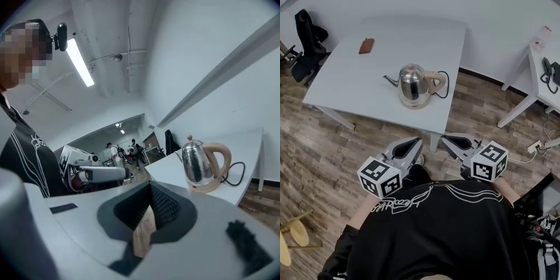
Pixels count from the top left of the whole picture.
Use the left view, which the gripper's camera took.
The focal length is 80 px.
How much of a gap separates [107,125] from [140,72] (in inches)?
75.31

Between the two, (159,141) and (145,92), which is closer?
(145,92)

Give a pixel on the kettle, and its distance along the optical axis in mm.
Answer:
(199, 161), 244 mm

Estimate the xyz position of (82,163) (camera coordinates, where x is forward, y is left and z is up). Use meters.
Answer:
(0.185, 0.145, -0.057)

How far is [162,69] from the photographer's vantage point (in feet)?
3.979

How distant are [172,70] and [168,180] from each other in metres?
1.507

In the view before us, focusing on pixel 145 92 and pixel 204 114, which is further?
pixel 145 92

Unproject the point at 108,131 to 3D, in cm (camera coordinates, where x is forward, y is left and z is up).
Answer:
(505.5, 196.6, 55.8)

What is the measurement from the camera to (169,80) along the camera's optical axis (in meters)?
1.187

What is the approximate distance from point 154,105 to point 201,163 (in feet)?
7.320

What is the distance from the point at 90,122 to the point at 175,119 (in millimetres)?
2657

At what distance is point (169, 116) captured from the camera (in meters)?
1.847

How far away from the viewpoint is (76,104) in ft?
8.557

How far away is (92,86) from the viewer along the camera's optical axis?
2195 mm

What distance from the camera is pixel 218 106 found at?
2.298 ft

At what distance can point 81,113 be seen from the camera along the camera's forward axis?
8.573ft

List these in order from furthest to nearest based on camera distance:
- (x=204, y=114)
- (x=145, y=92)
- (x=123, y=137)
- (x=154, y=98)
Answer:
(x=123, y=137), (x=145, y=92), (x=154, y=98), (x=204, y=114)

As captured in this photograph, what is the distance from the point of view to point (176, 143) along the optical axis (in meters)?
2.092
